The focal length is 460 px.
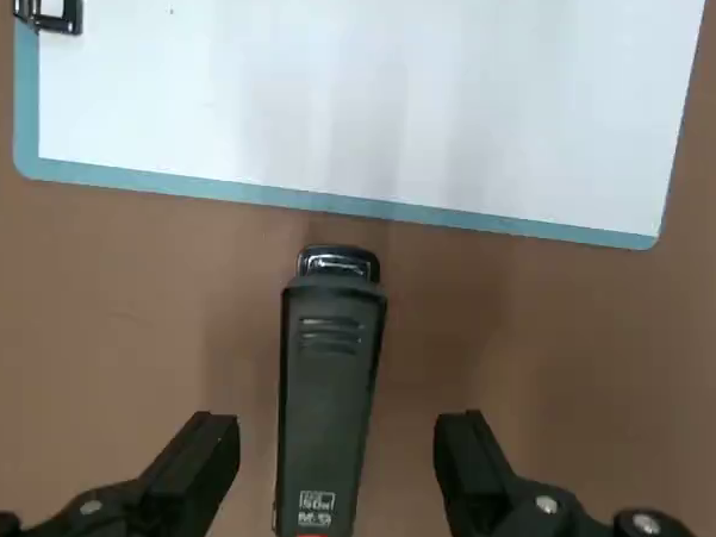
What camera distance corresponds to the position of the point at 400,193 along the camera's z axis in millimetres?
219

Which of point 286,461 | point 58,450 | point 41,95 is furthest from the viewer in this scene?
point 58,450

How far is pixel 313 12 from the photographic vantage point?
20.7 cm

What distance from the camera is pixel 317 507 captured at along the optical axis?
178mm

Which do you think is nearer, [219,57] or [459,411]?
[219,57]

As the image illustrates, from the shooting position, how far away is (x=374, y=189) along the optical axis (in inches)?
8.58

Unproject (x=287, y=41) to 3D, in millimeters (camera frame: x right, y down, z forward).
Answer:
(-31, -102, 208)

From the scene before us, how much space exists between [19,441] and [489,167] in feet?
0.865

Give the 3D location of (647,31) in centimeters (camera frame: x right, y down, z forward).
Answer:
(13.7, -11.2, 21.4)

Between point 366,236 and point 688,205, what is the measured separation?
0.534 feet

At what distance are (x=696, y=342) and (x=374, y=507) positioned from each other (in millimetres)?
190

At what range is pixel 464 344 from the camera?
23.0 centimetres

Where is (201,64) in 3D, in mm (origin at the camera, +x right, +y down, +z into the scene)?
(-70, -91, 208)

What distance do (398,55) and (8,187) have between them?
0.188m

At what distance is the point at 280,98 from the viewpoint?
8.30 inches

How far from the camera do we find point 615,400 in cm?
23.7

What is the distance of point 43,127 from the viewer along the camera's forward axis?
208 mm

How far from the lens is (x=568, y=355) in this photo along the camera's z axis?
0.764 feet

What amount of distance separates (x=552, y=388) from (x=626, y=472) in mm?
65

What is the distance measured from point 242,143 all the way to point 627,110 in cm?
18.3

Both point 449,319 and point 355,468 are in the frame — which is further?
point 449,319

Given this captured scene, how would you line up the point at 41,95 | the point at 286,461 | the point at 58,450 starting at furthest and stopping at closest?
the point at 58,450, the point at 41,95, the point at 286,461
